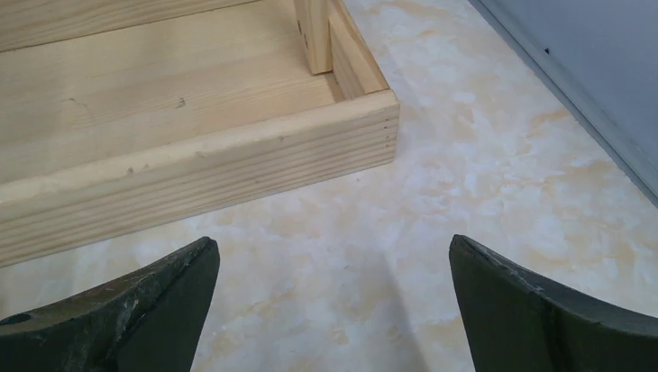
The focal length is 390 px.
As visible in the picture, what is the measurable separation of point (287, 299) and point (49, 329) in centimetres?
15.7

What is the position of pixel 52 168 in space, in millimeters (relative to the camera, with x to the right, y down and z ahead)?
(-192, -12, 277)

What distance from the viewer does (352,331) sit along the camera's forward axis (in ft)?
0.672

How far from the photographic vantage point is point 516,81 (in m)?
0.305

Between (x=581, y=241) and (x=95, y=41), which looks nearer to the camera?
(x=581, y=241)

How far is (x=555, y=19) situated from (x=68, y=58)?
45.1cm

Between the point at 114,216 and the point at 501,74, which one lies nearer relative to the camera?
the point at 114,216

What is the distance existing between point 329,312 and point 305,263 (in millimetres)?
32

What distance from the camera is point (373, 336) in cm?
20.3

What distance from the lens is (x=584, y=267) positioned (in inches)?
8.47

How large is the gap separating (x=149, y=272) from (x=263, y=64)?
25.2 cm

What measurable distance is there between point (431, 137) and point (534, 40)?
0.732 ft

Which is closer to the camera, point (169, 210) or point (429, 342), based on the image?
point (429, 342)

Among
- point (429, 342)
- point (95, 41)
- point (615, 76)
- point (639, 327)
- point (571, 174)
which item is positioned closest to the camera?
point (639, 327)

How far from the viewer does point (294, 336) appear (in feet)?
0.675

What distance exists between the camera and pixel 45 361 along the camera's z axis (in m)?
0.063

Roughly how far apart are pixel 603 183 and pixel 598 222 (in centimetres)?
3.2

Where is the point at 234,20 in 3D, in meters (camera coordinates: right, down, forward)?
(-0.087, -0.153, 0.364)

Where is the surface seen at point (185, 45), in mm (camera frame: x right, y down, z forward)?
(-126, -123, 347)

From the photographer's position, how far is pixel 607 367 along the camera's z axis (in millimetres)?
60

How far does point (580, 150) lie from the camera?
26.3 cm

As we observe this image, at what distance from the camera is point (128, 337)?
0.285 ft

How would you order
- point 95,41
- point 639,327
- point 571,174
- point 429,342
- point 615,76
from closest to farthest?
point 639,327 < point 429,342 < point 571,174 < point 615,76 < point 95,41
